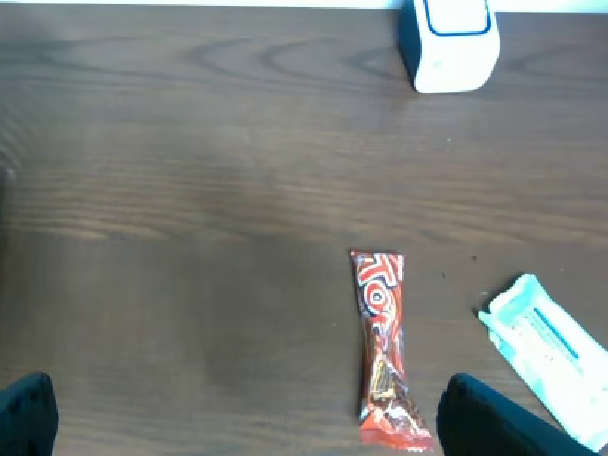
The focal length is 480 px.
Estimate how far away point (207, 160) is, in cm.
50.4
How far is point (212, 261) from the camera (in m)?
0.448
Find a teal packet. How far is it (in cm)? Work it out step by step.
Pixel: (590, 393)
Endpoints: (532, 390), (587, 335)
Apparent span = √((587 − 532)² + (390 − 335)²) = 78 px
True span ≈ 6.3 cm
Depth = focal length × true span ÷ apparent span = 480 × 6.3 ÷ 78 = 38.8 cm
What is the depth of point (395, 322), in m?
0.399
